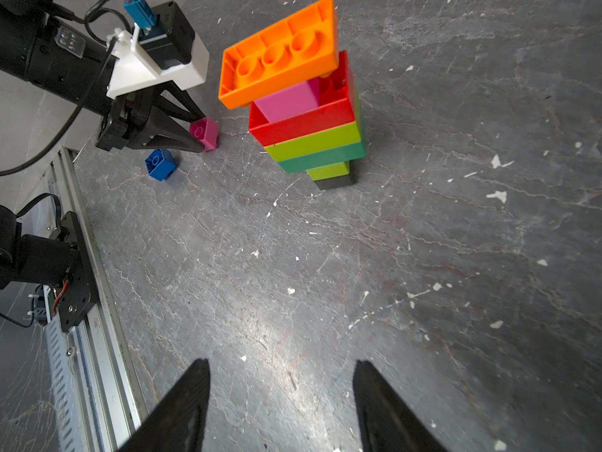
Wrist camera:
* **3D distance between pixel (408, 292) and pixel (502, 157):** 11.3 cm
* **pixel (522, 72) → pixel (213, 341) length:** 33.6 cm
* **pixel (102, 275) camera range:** 35.4 cm
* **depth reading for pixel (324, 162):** 19.5 cm
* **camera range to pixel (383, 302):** 19.7 cm
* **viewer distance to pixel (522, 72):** 20.2 cm
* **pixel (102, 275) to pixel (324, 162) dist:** 36.6 cm
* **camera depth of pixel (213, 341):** 24.7 cm
